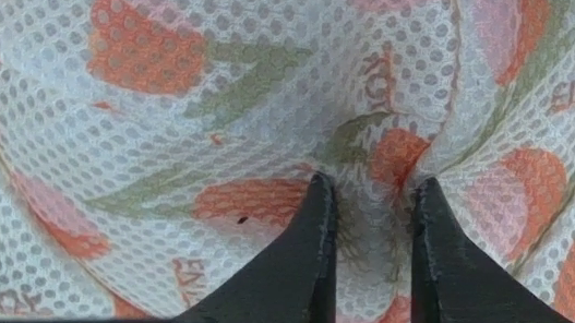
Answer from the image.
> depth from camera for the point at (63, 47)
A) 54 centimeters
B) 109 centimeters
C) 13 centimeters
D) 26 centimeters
C
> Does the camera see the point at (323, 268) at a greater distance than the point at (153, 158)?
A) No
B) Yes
A
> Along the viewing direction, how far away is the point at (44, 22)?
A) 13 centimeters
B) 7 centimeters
A
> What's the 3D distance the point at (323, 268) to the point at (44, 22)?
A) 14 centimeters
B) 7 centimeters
B
